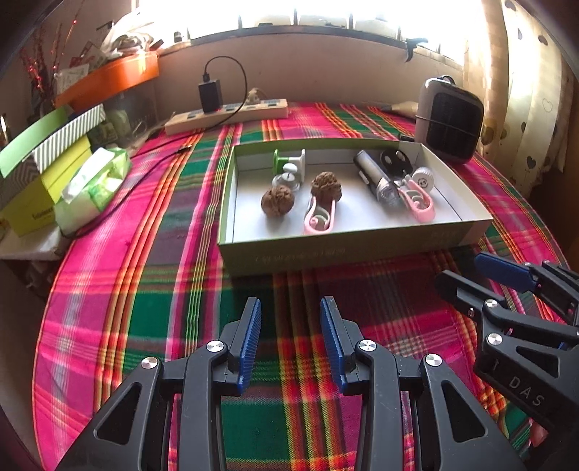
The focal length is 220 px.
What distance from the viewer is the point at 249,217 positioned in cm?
19.1

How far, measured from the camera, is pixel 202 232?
0.607 ft

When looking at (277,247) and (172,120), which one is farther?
(172,120)

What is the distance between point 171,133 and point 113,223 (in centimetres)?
26.6

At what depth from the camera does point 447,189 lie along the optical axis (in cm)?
20.5

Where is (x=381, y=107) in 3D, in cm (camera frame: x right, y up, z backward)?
(24.4, 37.0, -47.3)

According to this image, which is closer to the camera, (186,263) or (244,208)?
(186,263)

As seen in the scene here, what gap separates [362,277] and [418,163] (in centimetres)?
20.4

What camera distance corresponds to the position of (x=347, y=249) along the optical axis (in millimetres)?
144

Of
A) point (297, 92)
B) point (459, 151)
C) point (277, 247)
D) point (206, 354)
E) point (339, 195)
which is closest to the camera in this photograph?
point (206, 354)

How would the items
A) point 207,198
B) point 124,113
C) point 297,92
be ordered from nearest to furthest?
point 207,198 < point 124,113 < point 297,92

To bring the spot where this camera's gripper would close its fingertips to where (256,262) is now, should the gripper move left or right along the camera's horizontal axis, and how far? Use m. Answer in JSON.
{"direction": "left", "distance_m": 0.021}

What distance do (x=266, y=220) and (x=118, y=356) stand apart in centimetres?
16.5

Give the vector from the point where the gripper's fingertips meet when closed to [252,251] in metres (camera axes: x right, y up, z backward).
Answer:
(-0.022, 0.031, -0.003)

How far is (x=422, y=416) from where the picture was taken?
0.047 m

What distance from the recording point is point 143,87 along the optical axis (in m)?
0.353

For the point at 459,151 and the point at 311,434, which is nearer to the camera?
the point at 311,434

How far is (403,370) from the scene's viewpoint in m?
0.065

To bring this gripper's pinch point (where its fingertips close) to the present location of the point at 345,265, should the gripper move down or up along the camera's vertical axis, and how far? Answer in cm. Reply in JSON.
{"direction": "up", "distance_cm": 2.1}

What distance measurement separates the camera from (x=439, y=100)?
0.216m

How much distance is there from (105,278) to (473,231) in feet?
1.115

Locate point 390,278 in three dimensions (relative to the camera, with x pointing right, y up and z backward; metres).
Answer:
(0.075, -0.024, -0.152)

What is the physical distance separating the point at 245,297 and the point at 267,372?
0.053 m

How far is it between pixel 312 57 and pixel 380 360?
23.95 inches

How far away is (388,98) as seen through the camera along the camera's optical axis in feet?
1.537

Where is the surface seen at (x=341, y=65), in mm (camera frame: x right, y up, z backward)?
(133, 457, -415)

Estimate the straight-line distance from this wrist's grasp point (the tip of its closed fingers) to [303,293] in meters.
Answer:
0.019
